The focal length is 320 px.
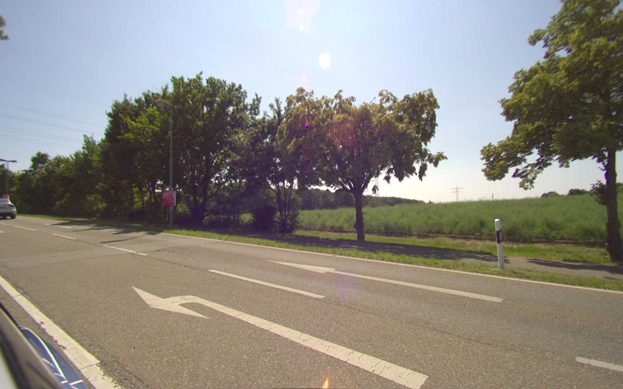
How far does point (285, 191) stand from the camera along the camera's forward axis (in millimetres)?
19734

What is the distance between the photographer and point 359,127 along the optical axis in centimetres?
1304

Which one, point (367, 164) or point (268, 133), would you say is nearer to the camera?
point (367, 164)

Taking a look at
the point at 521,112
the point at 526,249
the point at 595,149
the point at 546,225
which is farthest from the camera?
the point at 546,225

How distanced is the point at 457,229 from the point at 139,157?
75.3 feet

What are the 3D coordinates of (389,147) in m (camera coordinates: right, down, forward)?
(3.24, -1.73, 12.73)

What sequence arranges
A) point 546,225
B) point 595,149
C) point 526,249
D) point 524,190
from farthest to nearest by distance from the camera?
point 546,225 > point 526,249 > point 524,190 > point 595,149

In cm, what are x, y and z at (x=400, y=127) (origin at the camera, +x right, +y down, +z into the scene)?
(351, -239, 1210)

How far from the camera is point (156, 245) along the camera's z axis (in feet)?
34.5

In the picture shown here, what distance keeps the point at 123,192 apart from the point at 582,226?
38084mm

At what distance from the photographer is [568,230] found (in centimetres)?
1570

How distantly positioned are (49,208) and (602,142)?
56486mm

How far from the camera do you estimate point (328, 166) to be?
1553 cm

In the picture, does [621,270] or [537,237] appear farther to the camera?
[537,237]

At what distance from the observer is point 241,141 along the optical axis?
18.3 metres

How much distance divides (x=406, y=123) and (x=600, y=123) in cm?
858

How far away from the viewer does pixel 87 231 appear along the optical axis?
1622 centimetres

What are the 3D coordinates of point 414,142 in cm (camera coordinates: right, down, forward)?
(464, -214, 1391)

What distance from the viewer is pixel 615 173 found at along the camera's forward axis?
969cm

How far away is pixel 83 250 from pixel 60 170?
42900 millimetres

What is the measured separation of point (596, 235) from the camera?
49.5 ft

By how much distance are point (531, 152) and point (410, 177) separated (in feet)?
13.6

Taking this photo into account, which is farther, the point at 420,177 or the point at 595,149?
the point at 420,177
